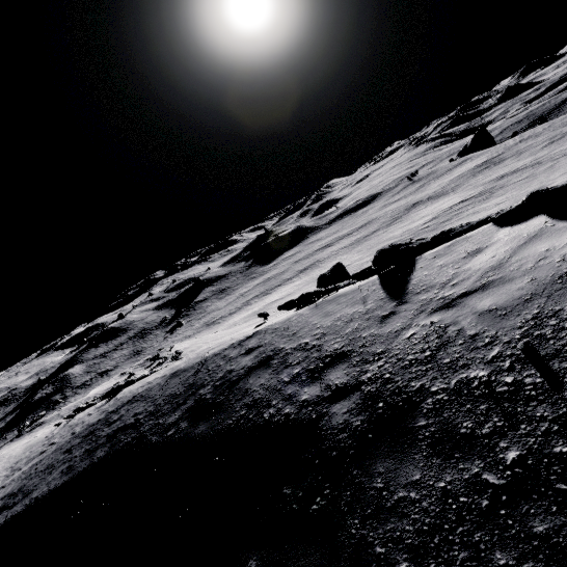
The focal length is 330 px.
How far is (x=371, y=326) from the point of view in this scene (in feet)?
21.2

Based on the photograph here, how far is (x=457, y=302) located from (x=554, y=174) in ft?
153

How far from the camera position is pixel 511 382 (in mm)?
3390

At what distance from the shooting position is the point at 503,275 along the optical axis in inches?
200

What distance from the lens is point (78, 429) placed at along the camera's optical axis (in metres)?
13.8

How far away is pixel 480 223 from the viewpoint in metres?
8.04

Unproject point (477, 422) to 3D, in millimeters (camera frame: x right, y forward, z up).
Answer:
(1962, 3278, -1408)

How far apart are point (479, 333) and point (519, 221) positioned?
3740mm

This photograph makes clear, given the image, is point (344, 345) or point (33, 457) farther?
point (33, 457)

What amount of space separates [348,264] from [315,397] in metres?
46.4

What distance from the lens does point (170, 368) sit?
1373 centimetres

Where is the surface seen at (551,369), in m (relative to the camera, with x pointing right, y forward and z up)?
(2.66, 3.23, -0.85)

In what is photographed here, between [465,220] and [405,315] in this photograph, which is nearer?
[405,315]

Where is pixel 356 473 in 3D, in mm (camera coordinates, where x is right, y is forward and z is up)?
(859, 3765, -2221)

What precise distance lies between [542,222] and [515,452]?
4.68m

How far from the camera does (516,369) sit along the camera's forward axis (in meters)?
3.48

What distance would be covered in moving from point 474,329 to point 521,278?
1074 millimetres

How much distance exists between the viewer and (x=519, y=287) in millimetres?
4460

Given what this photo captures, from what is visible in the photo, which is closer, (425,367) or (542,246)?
(425,367)

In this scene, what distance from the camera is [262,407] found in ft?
20.2

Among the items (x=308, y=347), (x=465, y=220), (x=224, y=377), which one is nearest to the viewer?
(x=308, y=347)

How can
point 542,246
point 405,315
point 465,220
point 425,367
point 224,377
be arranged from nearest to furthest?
point 425,367, point 542,246, point 405,315, point 224,377, point 465,220

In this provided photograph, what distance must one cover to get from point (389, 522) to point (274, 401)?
3224mm
